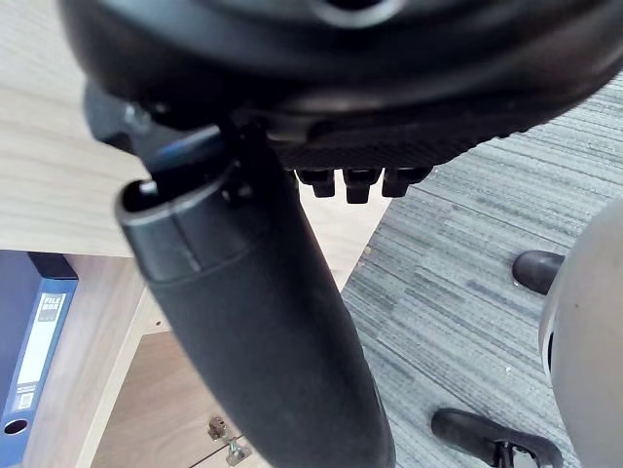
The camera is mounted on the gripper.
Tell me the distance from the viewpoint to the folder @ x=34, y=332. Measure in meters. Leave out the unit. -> 0.33
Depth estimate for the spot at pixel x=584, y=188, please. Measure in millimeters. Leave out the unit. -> 482
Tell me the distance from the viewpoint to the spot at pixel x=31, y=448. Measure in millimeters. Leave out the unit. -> 348
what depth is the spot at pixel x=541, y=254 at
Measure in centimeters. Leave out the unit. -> 50
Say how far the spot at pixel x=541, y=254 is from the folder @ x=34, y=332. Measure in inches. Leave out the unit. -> 28
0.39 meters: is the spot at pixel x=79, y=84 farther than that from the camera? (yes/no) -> No
